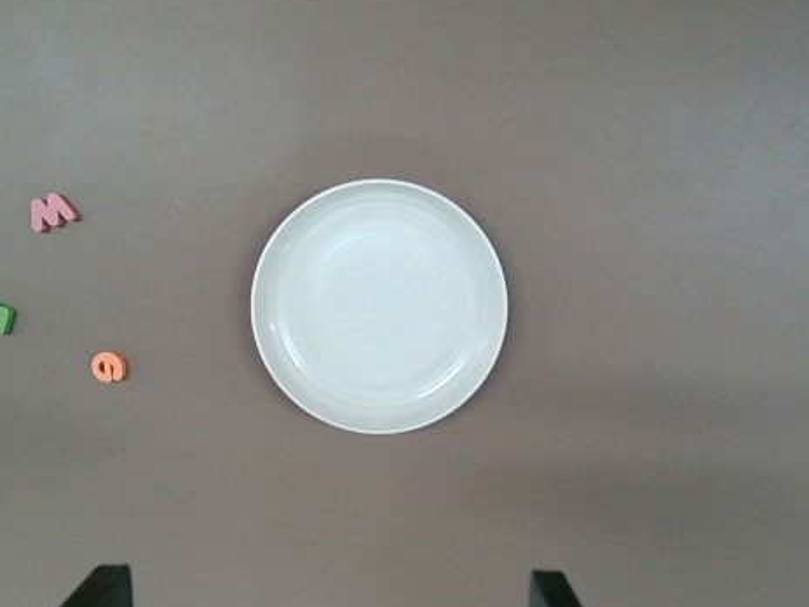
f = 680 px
In reality, the beige plate is 20.0cm wide.
